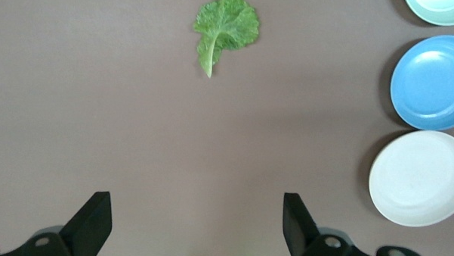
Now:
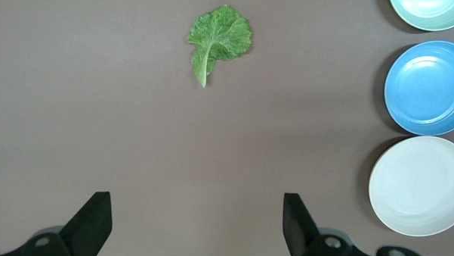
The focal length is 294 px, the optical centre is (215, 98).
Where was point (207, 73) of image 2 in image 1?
[213, 62]
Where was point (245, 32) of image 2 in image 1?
[252, 22]
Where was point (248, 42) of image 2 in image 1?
[256, 32]
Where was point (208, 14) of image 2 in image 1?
[215, 2]
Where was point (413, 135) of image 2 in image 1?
[416, 129]
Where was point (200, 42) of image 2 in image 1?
[206, 31]
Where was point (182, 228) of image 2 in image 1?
[184, 214]
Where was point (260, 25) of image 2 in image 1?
[268, 14]
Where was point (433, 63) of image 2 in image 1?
[442, 57]
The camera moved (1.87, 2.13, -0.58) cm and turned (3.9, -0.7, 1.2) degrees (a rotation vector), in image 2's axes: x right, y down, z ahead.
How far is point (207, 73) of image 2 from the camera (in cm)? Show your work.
Same point in image 1: (213, 62)
Lens distortion: small
With the camera's turn undone = (213, 62) rotated by (-3.9, 0.7, -1.2) degrees = (216, 82)
Shift in x = 216 − 207 = 9 px, too small to triangulate
Depth ≈ 62.9 cm
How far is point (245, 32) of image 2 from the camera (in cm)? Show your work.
Same point in image 1: (252, 22)
Lens distortion: small
With the camera's turn undone = (252, 22) rotated by (-3.9, 0.7, -1.2) degrees = (254, 42)
Shift in y = 42 − 32 = 10 px
Pixels from centre = 42 − 98 = -56 px
Depth = (focal length × move down − pixels from centre × move ahead) ÷ shift = (294 × 2.13 − (-56) × (-0.58)) ÷ 10 = (626.22 − 32.48) ÷ 10 = 593.74 ÷ 10 = 59.4 cm
